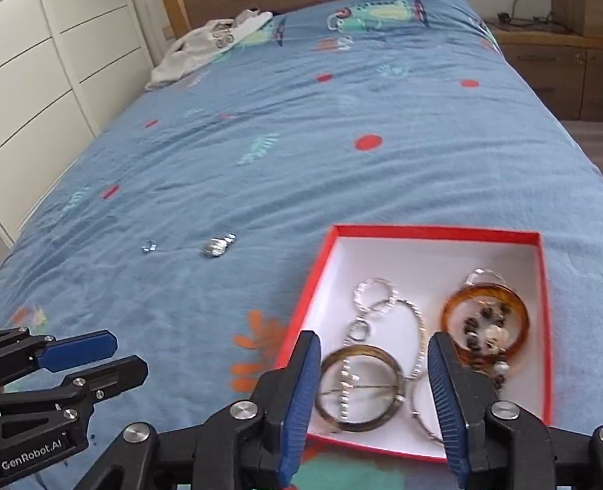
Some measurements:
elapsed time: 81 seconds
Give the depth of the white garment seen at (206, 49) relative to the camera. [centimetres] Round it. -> Roughly 137 centimeters
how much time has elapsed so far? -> 81 seconds have elapsed.
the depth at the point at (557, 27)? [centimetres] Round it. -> Roughly 113 centimeters
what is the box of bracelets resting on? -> the blue bed cover
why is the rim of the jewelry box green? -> it's not green, it's red
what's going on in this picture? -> black gripper jaws with blue pads are held over a bed, where a red-rimmed box of bracelets sits and a couple of small shiny bits lie on the cover.
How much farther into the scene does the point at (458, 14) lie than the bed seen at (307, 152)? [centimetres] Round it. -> Roughly 48 centimeters
